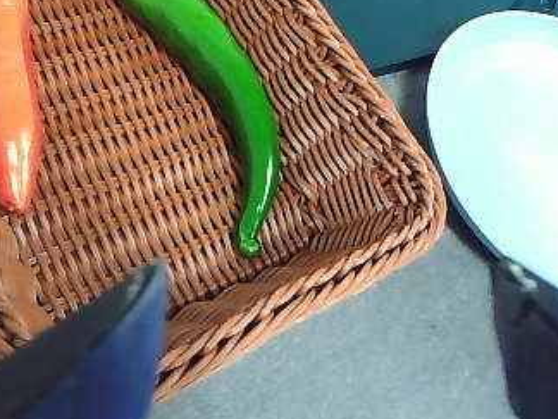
### How much space is there between your fingertips and the pepper at 205,59?
9.9 inches.

### how far away is the wicker basket at 338,231 from the camera in this shot
14.2 inches.

